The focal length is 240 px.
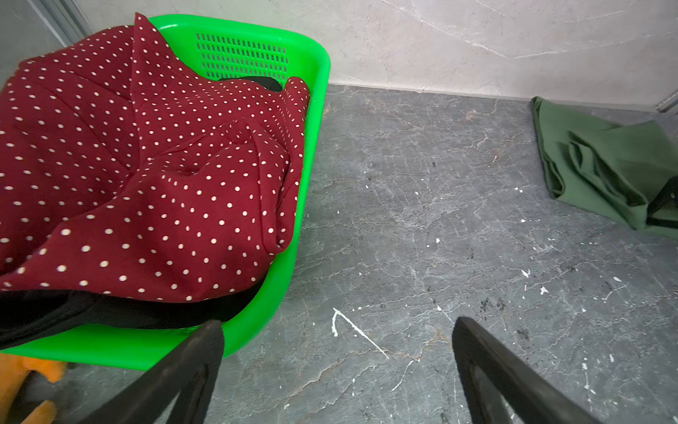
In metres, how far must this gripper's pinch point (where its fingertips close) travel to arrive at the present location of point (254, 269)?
0.096

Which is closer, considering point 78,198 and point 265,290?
point 265,290

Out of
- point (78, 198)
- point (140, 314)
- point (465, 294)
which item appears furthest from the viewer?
point (465, 294)

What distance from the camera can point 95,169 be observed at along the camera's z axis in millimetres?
230

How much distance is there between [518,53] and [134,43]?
609 millimetres

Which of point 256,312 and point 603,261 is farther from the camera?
point 603,261

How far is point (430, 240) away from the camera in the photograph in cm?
30.6

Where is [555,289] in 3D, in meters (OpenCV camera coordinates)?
(0.265, 0.099, 0.288)

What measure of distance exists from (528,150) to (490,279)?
0.844 ft

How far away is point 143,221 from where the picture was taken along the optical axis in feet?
0.534

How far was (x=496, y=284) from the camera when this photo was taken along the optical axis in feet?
0.930

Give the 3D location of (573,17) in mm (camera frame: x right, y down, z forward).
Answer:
(399, -294, 400)

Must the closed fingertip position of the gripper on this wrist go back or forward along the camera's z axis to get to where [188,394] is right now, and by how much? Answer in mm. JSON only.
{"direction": "back", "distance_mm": 18}

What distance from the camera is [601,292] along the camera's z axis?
0.955 feet

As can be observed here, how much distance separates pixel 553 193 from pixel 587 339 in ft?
0.640

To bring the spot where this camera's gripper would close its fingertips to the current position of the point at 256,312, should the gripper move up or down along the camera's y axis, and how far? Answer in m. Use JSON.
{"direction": "down", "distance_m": 0.019}

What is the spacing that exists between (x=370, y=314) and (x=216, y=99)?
0.984 ft

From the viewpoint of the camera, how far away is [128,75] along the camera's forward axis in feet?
0.936

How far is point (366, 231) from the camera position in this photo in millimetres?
303

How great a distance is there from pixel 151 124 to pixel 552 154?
0.589 m

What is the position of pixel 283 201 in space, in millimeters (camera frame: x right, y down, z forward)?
(-43, -1, 186)

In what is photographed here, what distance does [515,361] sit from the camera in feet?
0.221

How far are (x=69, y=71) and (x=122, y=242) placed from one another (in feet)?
0.701

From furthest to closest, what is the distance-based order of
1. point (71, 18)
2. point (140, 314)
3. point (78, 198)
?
point (71, 18) > point (78, 198) > point (140, 314)

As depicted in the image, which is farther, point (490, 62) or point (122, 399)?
point (490, 62)

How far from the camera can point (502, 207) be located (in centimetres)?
34.3

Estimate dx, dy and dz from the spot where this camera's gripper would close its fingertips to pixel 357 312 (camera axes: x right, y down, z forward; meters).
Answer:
(0.021, 0.060, 0.159)
